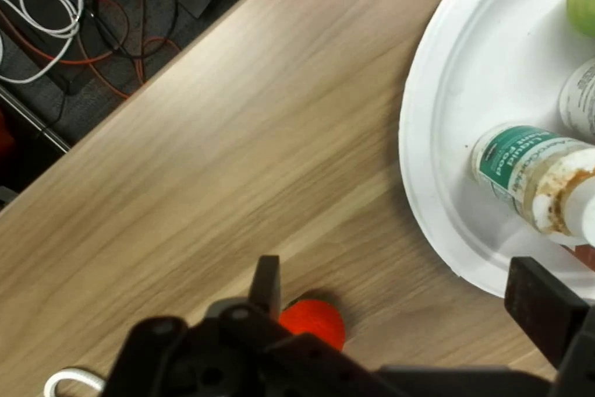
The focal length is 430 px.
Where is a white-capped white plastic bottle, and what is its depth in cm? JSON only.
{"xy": [562, 179], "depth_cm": 16.9}
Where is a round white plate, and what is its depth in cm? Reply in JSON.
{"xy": [502, 51], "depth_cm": 22.4}
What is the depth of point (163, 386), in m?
0.09
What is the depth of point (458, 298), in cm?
27.6
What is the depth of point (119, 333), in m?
0.29
